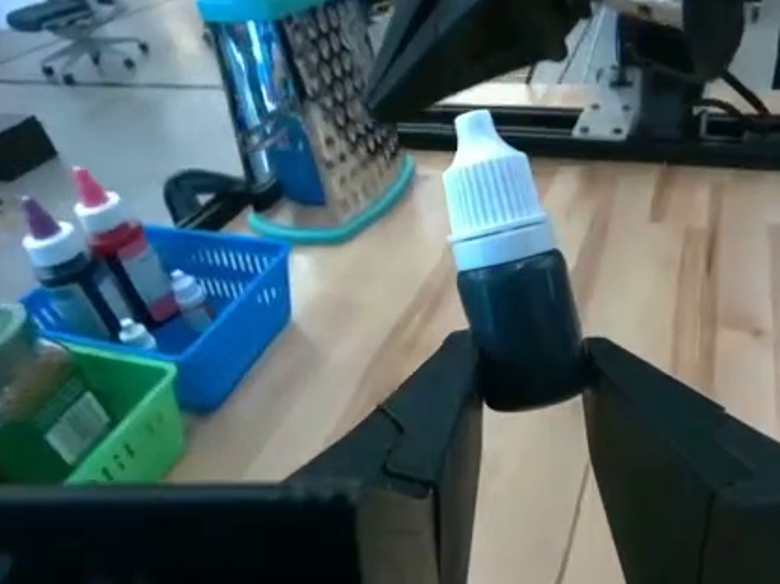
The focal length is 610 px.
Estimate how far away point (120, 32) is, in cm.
452.3
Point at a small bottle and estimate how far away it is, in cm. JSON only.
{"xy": [187, 288], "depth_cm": 39.9}
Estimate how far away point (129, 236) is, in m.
0.40
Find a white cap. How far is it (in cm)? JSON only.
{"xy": [499, 219], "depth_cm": 9.3}
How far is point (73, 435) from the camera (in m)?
0.30
